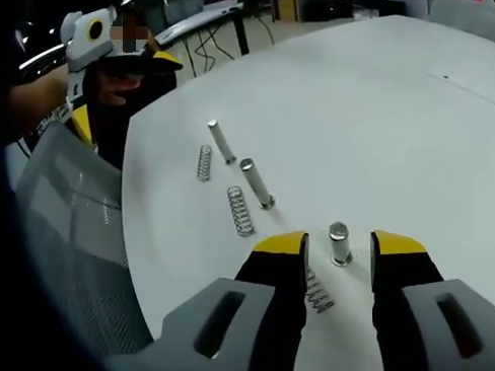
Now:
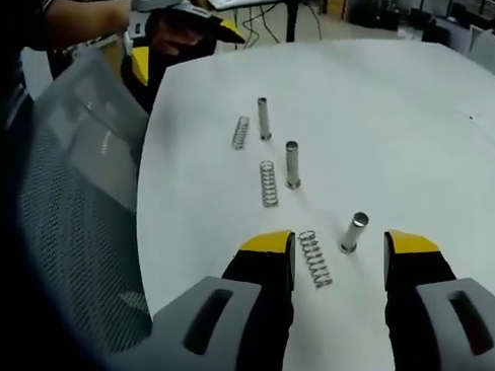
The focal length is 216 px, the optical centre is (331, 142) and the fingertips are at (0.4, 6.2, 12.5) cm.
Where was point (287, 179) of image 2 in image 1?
[259, 200]
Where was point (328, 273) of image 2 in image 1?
[326, 295]
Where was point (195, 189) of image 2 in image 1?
[172, 234]
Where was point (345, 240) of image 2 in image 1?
[335, 253]
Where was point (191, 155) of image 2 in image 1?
[162, 201]
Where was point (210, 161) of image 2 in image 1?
[181, 202]
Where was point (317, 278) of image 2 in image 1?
[316, 303]
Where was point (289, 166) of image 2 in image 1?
[254, 186]
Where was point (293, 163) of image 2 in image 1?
[256, 182]
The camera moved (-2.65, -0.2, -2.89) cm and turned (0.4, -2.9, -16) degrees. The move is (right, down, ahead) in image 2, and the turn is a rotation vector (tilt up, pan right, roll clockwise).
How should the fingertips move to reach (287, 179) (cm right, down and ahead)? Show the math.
Match in image 1: (259, 200)
Lens distortion: too large to triangulate
Depth ≈ 22.5 cm
Right of the camera ≈ -4.7 cm
Down from the camera ≈ 4.1 cm
Offset = (right, down, depth) - fingertips = (-4.7, 4.1, 22.5) - (0.4, 6.2, 12.5) = (-5.1, -2.1, 10.0) cm
Between the fingers? no
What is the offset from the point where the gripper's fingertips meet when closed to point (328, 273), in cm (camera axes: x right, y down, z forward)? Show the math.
Match in image 1: (326, 295)
Lens distortion: too large to triangulate
Depth ≈ 16.0 cm
Right of the camera ≈ -0.3 cm
Down from the camera ≈ 11.2 cm
Offset = (right, down, depth) - fingertips = (-0.3, 11.2, 16.0) - (0.4, 6.2, 12.5) = (-0.7, 5.0, 3.5) cm
Between the fingers? no
